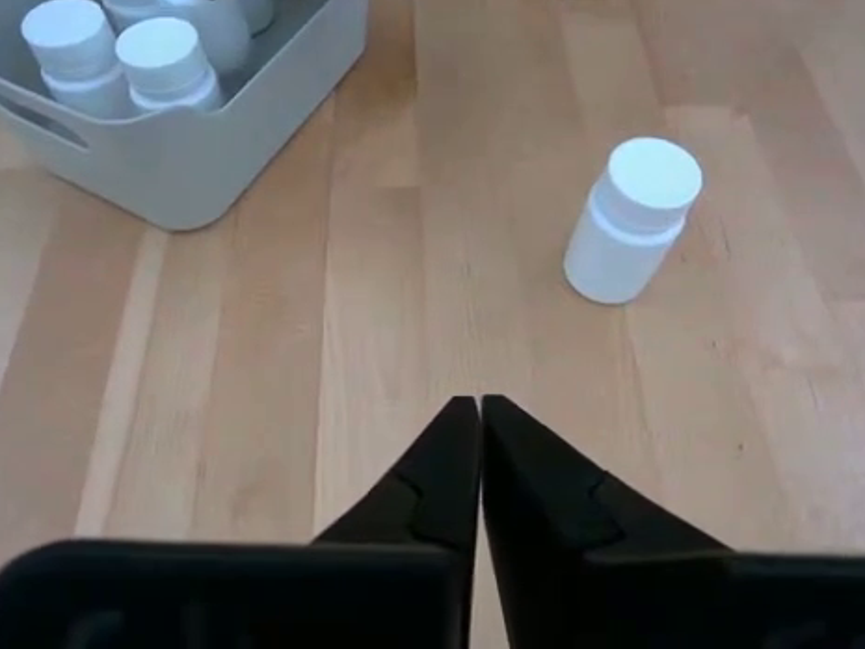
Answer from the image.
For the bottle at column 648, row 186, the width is 36 mm.
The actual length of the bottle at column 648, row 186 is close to 76 mm.
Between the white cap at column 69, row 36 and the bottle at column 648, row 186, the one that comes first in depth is the bottle.
